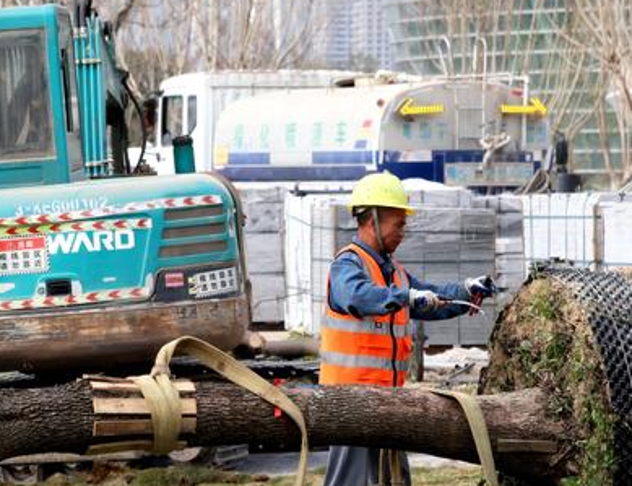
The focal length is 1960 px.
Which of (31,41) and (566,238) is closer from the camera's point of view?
(31,41)

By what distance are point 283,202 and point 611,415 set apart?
15.1 m

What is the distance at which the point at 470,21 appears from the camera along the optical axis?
5953cm

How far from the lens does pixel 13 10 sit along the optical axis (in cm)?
1313

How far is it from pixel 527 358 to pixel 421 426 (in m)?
0.85

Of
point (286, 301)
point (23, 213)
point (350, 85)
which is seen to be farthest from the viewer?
point (350, 85)

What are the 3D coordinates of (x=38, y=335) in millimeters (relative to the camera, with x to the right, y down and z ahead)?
(-1761, 587, 12398)

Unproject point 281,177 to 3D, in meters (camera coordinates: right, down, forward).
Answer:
(-0.53, -1.02, 30.66)

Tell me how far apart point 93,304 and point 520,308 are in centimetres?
383

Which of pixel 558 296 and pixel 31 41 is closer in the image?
pixel 558 296

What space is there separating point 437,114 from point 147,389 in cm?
2175

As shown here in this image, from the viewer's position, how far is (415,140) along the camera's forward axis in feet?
97.3

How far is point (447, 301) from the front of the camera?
9.16m

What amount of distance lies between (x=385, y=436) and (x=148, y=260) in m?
4.18

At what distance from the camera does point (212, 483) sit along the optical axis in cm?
1331

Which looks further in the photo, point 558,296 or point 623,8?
point 623,8

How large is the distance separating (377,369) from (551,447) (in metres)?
0.95

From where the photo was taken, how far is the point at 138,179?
12.6m

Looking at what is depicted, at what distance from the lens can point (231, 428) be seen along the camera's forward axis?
842cm

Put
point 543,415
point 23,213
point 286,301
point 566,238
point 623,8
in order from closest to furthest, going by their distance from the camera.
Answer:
point 543,415, point 23,213, point 566,238, point 286,301, point 623,8

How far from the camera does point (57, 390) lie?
8.27 meters

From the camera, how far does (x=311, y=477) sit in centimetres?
1315

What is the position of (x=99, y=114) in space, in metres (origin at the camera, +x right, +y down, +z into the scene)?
(-1.53, -0.91, 13.89)
